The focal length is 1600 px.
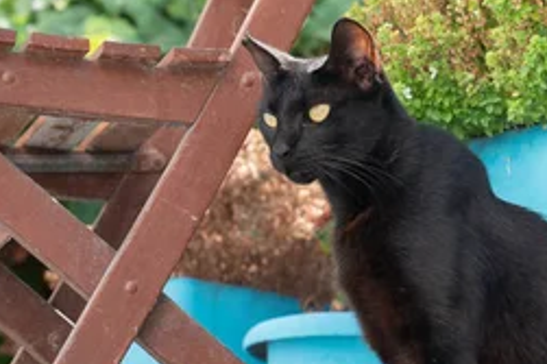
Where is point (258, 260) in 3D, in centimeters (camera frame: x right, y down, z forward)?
(-3, 14, 290)

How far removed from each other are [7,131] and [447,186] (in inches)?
23.8

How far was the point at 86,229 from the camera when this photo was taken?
6.16 feet

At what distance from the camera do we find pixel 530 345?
1908mm

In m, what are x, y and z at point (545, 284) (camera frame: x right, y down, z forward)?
(0.33, 0.12, 1.92)

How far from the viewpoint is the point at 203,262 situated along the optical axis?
2.90m

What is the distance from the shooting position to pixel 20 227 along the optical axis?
185cm

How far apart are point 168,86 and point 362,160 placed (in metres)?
0.25

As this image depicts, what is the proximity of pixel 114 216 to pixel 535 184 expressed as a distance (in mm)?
627

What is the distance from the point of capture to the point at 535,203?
220 centimetres

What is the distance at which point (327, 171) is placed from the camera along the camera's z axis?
1.95 metres

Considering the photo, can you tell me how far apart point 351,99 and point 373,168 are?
0.30 feet

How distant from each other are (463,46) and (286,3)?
0.35m

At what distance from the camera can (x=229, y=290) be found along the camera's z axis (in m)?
2.90

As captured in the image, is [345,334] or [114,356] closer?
[114,356]

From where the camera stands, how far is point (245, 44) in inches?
74.6

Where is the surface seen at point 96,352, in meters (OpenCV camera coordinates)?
(-0.20, 0.19, 1.84)

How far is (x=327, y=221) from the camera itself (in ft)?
9.48

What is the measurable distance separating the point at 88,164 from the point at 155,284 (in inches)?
21.7

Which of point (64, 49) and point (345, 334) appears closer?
point (64, 49)

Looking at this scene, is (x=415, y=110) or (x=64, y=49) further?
(x=415, y=110)
